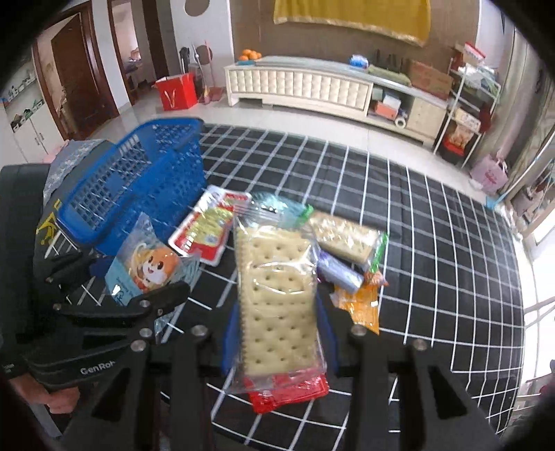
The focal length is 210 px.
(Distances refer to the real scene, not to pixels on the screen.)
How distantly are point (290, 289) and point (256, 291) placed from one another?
0.063 ft

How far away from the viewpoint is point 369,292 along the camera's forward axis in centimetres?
26.1

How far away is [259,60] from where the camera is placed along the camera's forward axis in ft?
3.918

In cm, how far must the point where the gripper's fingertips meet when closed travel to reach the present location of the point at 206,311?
17.2

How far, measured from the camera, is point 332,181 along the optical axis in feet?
1.260

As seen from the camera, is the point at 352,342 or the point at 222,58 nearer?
the point at 352,342

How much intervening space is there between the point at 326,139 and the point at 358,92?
45.9 centimetres

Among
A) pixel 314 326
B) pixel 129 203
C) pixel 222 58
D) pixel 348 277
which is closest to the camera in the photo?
pixel 314 326

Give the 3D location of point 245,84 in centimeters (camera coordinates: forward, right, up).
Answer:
(136.8, -26.5, 120.0)

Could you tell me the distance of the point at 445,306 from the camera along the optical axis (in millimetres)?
245

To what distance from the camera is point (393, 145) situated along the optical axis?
4.000 ft

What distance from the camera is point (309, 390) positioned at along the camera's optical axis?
0.194 metres

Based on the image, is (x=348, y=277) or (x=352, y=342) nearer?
(x=352, y=342)

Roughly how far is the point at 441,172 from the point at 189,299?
62.37 inches

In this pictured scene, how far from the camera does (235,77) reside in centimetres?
132.9

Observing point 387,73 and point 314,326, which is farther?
point 387,73

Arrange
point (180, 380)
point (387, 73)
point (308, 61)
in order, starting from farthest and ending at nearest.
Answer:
point (308, 61) → point (387, 73) → point (180, 380)

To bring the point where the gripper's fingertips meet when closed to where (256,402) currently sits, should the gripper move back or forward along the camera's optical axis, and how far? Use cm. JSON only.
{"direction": "forward", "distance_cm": 5.9}

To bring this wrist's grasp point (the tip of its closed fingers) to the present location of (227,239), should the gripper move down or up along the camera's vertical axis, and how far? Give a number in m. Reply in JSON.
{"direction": "up", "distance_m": 0.030}

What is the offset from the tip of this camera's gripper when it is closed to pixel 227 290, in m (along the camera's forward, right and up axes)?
(0.145, -0.070, -0.036)

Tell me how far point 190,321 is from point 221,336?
21.0cm

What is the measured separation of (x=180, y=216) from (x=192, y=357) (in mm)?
320

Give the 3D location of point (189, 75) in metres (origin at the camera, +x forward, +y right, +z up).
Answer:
(1.385, -0.809, 1.451)

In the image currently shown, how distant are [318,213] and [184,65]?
2253mm

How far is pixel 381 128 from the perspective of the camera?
1334mm

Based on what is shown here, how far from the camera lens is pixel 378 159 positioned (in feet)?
1.405

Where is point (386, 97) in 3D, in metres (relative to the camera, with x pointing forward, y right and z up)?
(1.105, 0.748, 0.961)
